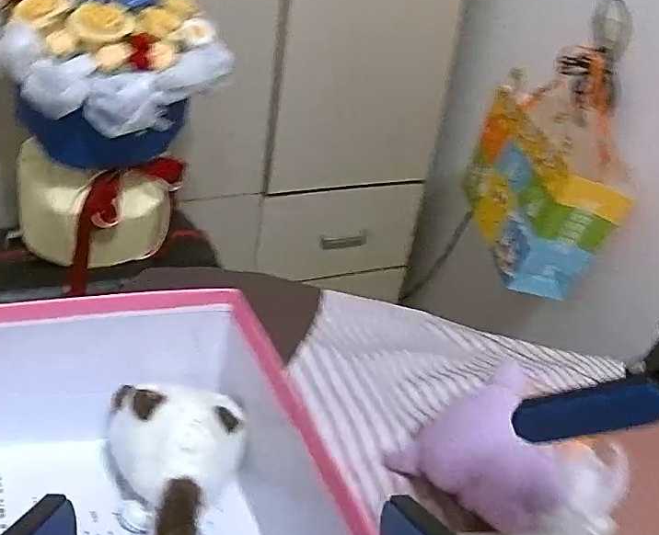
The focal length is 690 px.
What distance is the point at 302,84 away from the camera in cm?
107.9

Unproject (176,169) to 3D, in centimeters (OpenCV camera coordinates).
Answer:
(-18.3, -12.1, 81.7)

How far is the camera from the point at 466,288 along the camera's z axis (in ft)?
4.18

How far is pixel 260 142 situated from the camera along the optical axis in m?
1.09

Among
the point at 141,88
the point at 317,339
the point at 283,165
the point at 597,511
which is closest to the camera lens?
the point at 597,511

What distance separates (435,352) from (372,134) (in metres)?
0.67

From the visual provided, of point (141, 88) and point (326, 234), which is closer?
point (141, 88)

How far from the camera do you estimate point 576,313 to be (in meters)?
1.00

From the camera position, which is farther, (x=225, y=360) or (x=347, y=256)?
(x=347, y=256)

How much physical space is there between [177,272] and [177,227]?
326 mm

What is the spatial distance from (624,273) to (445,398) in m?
0.52

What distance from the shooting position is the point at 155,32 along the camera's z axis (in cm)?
68.0

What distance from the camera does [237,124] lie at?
1.06 m

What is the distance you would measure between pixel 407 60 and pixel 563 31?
0.931ft

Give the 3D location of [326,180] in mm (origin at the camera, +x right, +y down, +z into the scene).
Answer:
(-4, -152, 1201)

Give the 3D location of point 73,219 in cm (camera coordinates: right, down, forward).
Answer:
(-29.6, -6.1, 76.3)

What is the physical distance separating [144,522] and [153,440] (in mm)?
58

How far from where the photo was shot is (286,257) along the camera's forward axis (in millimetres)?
1249

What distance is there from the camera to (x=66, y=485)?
1.214 ft

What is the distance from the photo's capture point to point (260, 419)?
1.171ft

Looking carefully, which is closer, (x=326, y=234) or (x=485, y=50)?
(x=485, y=50)

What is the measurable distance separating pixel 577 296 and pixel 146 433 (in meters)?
0.81

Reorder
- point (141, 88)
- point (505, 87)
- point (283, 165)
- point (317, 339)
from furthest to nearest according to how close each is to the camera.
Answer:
1. point (283, 165)
2. point (505, 87)
3. point (141, 88)
4. point (317, 339)
